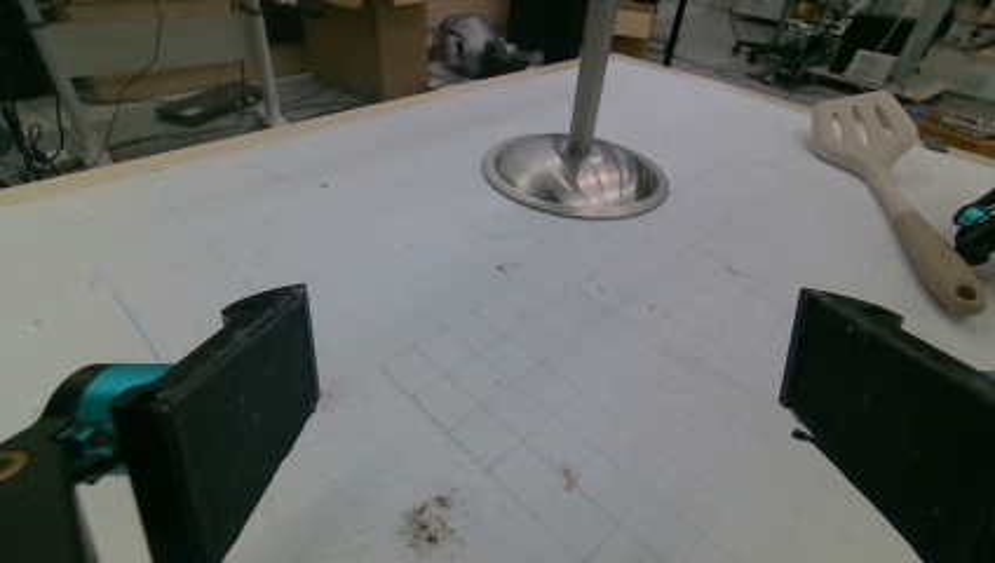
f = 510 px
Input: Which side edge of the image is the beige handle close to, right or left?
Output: Right.
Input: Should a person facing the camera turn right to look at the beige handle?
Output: No.
